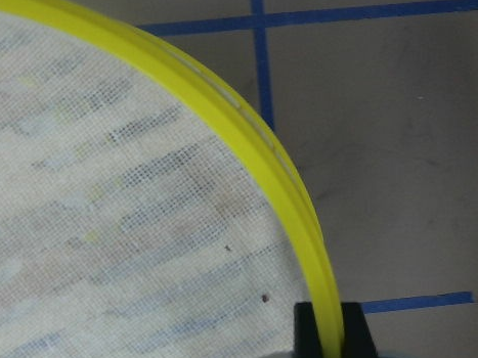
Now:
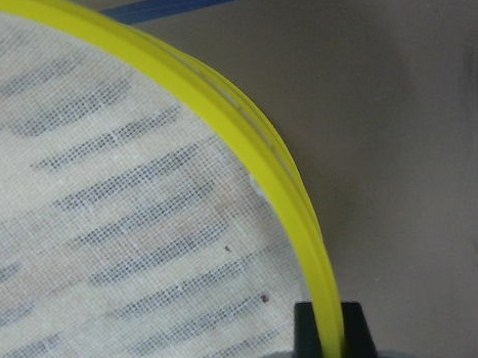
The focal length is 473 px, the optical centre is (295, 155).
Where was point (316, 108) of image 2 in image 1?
hidden
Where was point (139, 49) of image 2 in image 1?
moved
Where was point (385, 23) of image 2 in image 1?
hidden
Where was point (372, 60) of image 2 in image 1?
hidden
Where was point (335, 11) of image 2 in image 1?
hidden
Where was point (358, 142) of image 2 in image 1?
hidden
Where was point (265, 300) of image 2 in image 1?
moved
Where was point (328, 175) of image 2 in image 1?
hidden
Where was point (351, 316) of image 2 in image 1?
on the gripper
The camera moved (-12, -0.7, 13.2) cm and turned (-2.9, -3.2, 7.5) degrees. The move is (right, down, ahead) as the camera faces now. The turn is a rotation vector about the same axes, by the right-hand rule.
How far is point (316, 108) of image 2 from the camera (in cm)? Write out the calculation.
In image 1: hidden, so can't triangulate
Depth ≈ 24.3 cm
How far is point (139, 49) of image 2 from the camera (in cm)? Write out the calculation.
In image 1: it moved, so can't triangulate
Depth ≈ 11.1 cm
